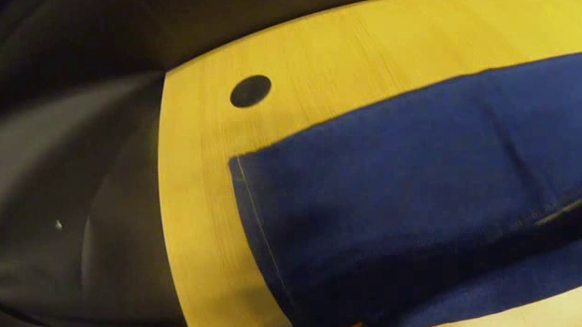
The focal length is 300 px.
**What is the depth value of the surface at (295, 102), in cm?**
approx. 31.8 cm

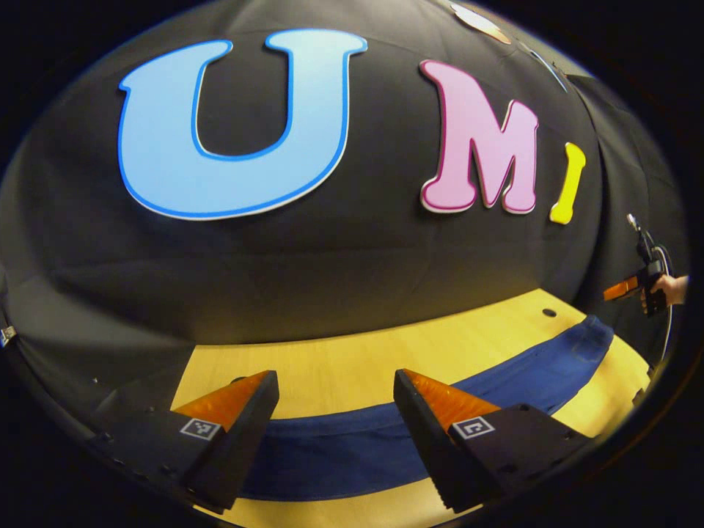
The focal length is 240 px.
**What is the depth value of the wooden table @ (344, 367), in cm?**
approx. 40.7 cm

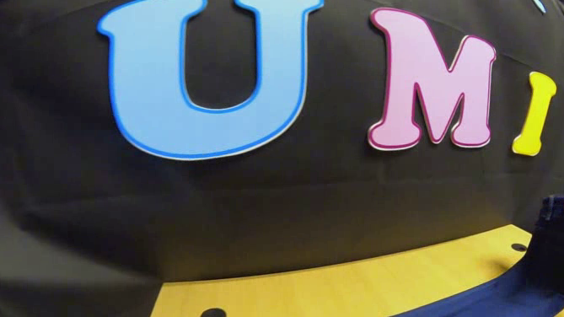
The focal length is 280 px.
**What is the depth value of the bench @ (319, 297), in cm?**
approx. 46.4 cm

